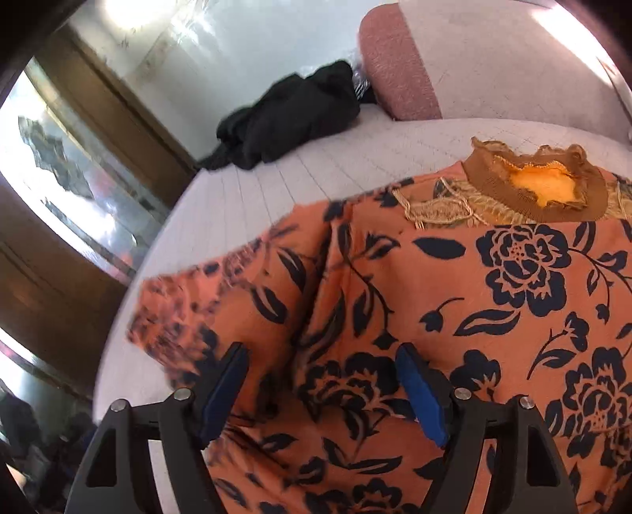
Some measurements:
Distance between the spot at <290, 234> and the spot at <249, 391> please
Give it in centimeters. Somewhere around 10.4cm.
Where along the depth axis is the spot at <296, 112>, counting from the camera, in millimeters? Close to 299mm.
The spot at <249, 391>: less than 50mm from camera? no
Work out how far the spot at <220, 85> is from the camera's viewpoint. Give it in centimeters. Looks like 61.6cm.
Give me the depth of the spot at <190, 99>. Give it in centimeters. The camera is 68.1cm from the spot at <190, 99>.
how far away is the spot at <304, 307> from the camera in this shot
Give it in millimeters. It's about 144mm away.
